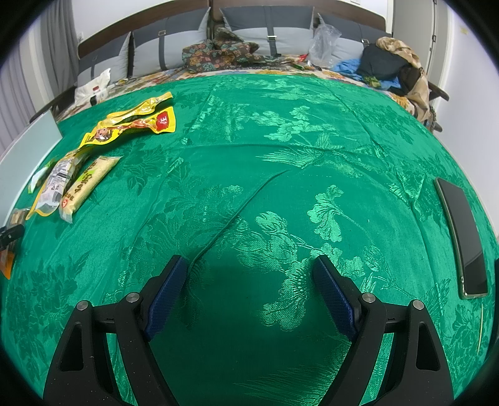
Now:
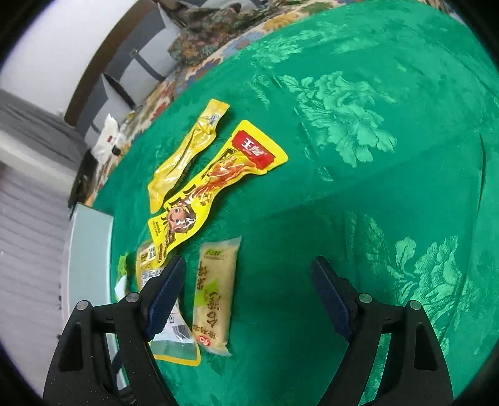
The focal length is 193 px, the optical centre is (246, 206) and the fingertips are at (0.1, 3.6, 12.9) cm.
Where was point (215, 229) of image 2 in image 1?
[115, 152]
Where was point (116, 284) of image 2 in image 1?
[37, 172]
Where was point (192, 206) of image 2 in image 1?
[113, 131]
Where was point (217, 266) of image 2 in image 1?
[102, 163]
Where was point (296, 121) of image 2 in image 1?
[195, 117]
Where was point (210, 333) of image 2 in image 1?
[71, 197]
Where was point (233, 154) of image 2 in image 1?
[152, 119]
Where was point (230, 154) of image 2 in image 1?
[151, 119]
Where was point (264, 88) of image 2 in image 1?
[199, 98]
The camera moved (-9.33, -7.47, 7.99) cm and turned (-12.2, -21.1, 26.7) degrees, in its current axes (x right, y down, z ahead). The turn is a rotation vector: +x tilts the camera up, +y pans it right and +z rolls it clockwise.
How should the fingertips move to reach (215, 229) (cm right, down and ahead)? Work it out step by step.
In image 1: (115, 152)
Lens distortion: large, but it mostly cancels out here
Corrected for the turn = (115, 152) rotated by (12.2, 21.1, -26.7) degrees = (179, 163)
Parallax in y = 163 - 229 = -66 px
Pixels from centre = 163 - 206 = -43 px
Depth = (focal length * move down - pixels from centre * move ahead) / parallax = (193 * (-7.47) - (-43) * 7.99) / (-66) = (-1441.71 - (-343.57)) / (-66) = -1098.14 / (-66) = 16.6 cm
Right of the camera = (x - centre x) * depth / focal length = (215 - 246) * 16.6 / 193 = -2.7 cm
Down from the camera = (y - centre y) * depth / focal length = (229 - 206) * 16.6 / 193 = 2.0 cm
From the fingertips = (right, down, depth) - fingertips = (-2.7, 2.0, 16.6) - (0.1, 3.6, 12.9) = (-2.8, -1.6, 3.7) cm
Is that point where the fingertips would close? no
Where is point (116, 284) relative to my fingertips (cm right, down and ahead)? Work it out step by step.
In image 1: (37, 172)
Lens distortion: too large to triangulate
Depth by eye ~ 23.8 cm
Right of the camera ~ -20.7 cm
Down from the camera ~ 12.3 cm
From the fingertips = (right, down, depth) - fingertips = (-20.7, 12.3, 23.8) - (0.1, 3.6, 12.9) = (-20.8, 8.7, 10.9) cm
Is that point where the fingertips would close? no
